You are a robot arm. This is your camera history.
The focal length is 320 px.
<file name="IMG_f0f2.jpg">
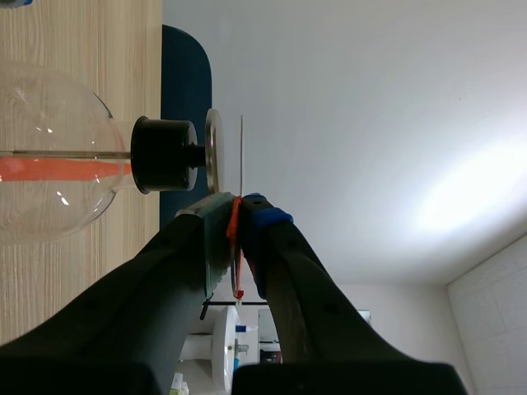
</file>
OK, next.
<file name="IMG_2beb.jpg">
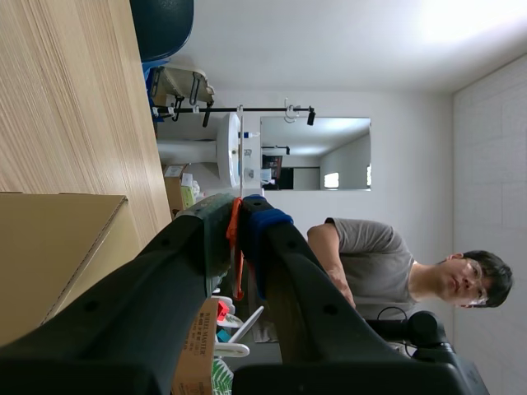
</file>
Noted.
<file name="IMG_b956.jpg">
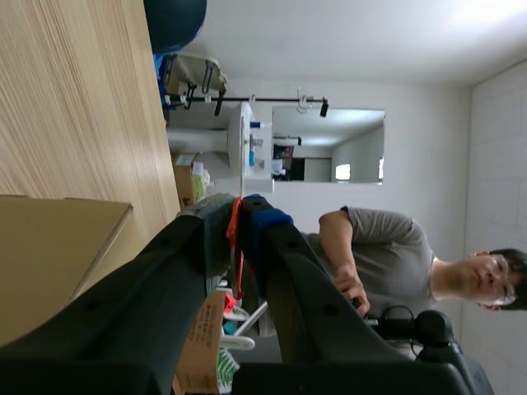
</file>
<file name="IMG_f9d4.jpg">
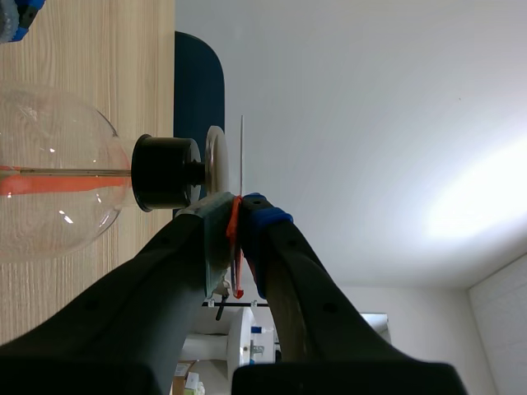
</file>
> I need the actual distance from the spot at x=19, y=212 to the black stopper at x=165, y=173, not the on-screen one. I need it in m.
0.06 metres
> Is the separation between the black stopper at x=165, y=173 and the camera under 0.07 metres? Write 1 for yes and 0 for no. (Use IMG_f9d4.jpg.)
0
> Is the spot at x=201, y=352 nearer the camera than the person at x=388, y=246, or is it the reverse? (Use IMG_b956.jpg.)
The spot at x=201, y=352
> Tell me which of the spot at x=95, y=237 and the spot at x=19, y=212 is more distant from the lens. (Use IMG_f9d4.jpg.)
The spot at x=95, y=237
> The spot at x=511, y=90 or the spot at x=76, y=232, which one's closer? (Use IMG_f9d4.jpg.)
The spot at x=76, y=232
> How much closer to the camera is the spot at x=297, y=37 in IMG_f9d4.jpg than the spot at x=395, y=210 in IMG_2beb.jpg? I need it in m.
1.62 metres
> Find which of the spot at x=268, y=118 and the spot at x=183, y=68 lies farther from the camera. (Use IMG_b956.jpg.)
The spot at x=268, y=118
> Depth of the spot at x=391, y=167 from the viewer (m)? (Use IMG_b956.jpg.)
2.55 metres
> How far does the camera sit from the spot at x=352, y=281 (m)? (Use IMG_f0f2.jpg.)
2.58 metres
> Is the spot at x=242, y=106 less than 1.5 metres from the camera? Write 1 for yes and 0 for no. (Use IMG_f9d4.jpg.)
1
